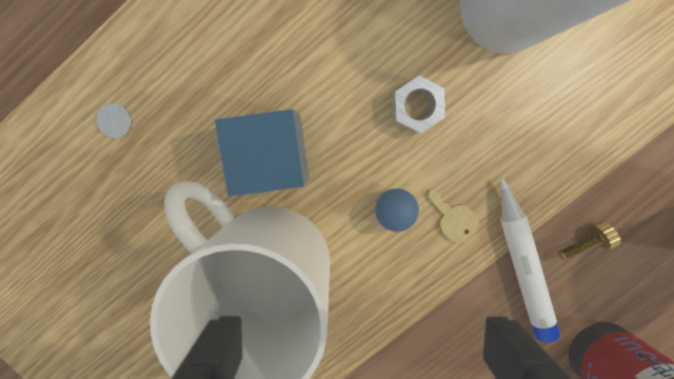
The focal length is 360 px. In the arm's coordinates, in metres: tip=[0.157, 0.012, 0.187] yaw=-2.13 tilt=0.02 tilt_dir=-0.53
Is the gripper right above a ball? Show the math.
Ball: pixel (396, 210)
Where the gripper would land: (347, 225)
Error right in the image ≈ 0.032 m
Error up in the image ≈ 0.017 m
Image right, in the arm's axes = (cos(yaw), sin(yaw)) = (cos(-2.13), sin(-2.13)) = (-0.531, -0.848)
Image up, in the arm's axes = (-sin(yaw), cos(yaw)) = (0.848, -0.531)
Move = error right * image right + error up * image up = 0.032 * (-0.531, -0.848) + 0.017 * (0.848, -0.531) = (-0.003, -0.036) m
New position = tip + move = (0.157, 0.012) + (-0.003, -0.036) = (0.154, -0.024) m
Distance to move = sqrt((-0.003)^2 + (-0.036)^2) = 0.036 m
Lined up (within 0.02 m)? 0.036 >= 0.02, so no
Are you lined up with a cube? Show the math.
Cube: pixel (262, 152)
Where the gripper would land: (347, 225)
Error right in the image ≈ -0.051 m
Error up in the image ≈ 0.055 m
Image right, in the arm's axes = (cos(yaw), sin(yaw)) = (cos(-2.13), sin(-2.13)) = (-0.531, -0.848)
Image up, in the arm's axes = (-sin(yaw), cos(yaw)) = (0.848, -0.531)
Move = error right * image right + error up * image up = -0.051 * (-0.531, -0.848) + 0.055 * (0.848, -0.531) = (0.074, 0.014) m
New position = tip + move = (0.157, 0.012) + (0.074, 0.014) = (0.231, 0.026) m
Distance to move = sqrt(0.074^2 + 0.014^2) = 0.075 m
Lined up (within 0.02 m)? 0.075 >= 0.02, so no
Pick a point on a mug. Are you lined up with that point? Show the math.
Mug: pixel (245, 286)
Where the gripper would land: (347, 225)
Error right in the image ≈ -0.075 m
Error up in the image ≈ -0.046 m
Image right, in the arm's axes = (cos(yaw), sin(yaw)) = (cos(-2.13), sin(-2.13)) = (-0.531, -0.848)
Image up, in the arm's axes = (-sin(yaw), cos(yaw)) = (0.848, -0.531)
Move = error right * image right + error up * image up = -0.075 * (-0.531, -0.848) + (-0.046) * (0.848, -0.531) = (0.001, 0.088) m
New position = tip + move = (0.157, 0.012) + (0.001, 0.088) = (0.158, 0.100) m
Distance to move = sqrt(0.001^2 + 0.088^2) = 0.088 m
Lined up (within 0.02 m)? 0.088 >= 0.02, so no
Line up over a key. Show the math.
Key: pixel (455, 219)
Where the gripper would land: (347, 225)
Error right in the image ≈ 0.078 m
Error up in the image ≈ 0.005 m
Image right, in the arm's axes = (cos(yaw), sin(yaw)) = (cos(-2.13), sin(-2.13)) = (-0.531, -0.848)
Image up, in the arm's axes = (-sin(yaw), cos(yaw)) = (0.848, -0.531)
Move = error right * image right + error up * image up = 0.078 * (-0.531, -0.848) + 0.005 * (0.848, -0.531) = (-0.037, -0.069) m
New position = tip + move = (0.157, 0.012) + (-0.037, -0.069) = (0.120, -0.057) m
Distance to move = sqrt((-0.037)^2 + (-0.069)^2) = 0.078 m
Lined up already (within 0.02 m)? 0.078 >= 0.02, so no
